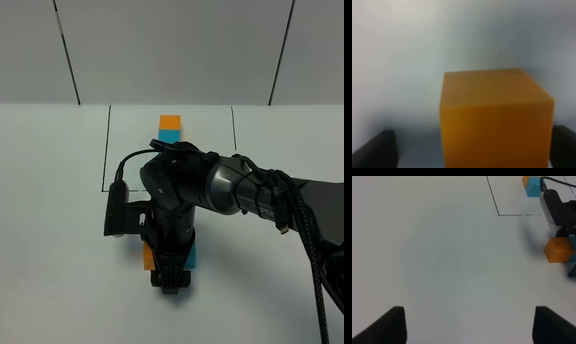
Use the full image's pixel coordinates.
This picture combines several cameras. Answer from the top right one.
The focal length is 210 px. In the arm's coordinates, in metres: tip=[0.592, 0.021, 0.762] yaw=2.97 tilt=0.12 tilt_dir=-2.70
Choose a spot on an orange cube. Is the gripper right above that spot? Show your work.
Orange cube: at (495, 119)
Spot straight below the gripper: (469, 137)
Offset right in the image ≈ 0.006 m
Offset up in the image ≈ 0.025 m
Image right, in the arm's axes = (cos(yaw), sin(yaw)) = (cos(2.97), sin(2.97)) = (-0.985, 0.171)
Image up, in the arm's axes = (-sin(yaw), cos(yaw)) = (-0.171, -0.985)
Move = offset right × image right + offset up × image up = 0.006 × (-0.985, 0.171) + 0.025 × (-0.171, -0.985) = (-0.010, -0.024) m
Target = tip + move = (0.592, 0.021) + (-0.010, -0.024) = (0.582, -0.003) m
Length of the move = √((-0.010)² + (-0.024)²) = 0.026 m
Lined up (within 0.02 m)? 0.026 ≥ 0.02, so no
